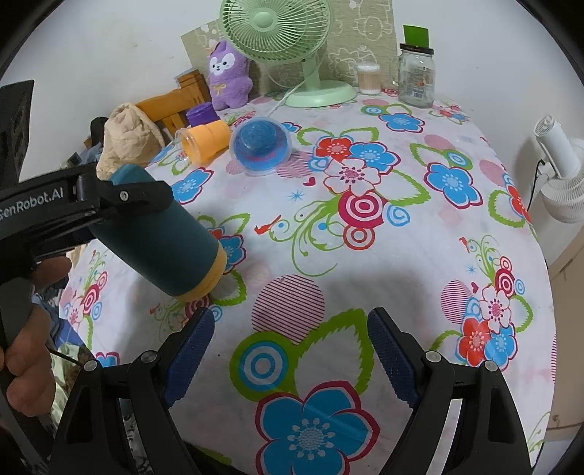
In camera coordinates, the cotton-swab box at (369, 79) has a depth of 38.3 cm.
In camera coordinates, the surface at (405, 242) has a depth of 18.5 cm.
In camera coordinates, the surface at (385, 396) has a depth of 12.1 cm.
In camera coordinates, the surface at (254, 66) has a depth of 47.8 cm.
